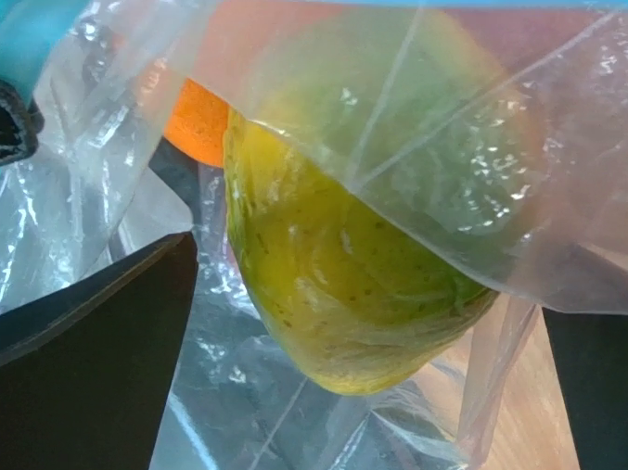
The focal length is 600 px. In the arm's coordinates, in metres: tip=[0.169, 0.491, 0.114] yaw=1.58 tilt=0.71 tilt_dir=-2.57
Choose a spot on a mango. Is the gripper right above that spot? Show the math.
Mango: pixel (365, 248)
Going straight down, the gripper lands at: (361, 246)
Error right in the image ≈ 0.014 m
Error up in the image ≈ 0.013 m
Image right, in the arm's axes = (cos(yaw), sin(yaw)) = (cos(1.58), sin(1.58)) = (-0.009, 1.000)
Image up, in the arm's axes = (-sin(yaw), cos(yaw)) = (-1.000, -0.009)
Move = error right · image right + error up · image up = 0.014 · (-0.009, 1.000) + 0.013 · (-1.000, -0.009) = (-0.013, 0.014) m
Target = tip + move = (0.169, 0.491) + (-0.013, 0.014) = (0.156, 0.505) m
Distance to move = √((-0.013)² + 0.014²) = 0.019 m
Lined up (within 0.02 m)? 0.019 < 0.02, so yes
